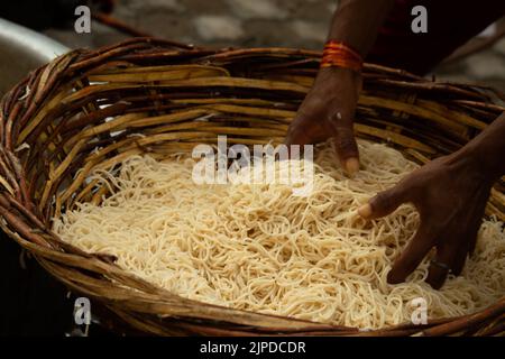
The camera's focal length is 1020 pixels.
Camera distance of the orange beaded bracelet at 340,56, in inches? 60.2 in.
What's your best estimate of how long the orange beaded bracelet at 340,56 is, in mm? 60 mm, roughly.
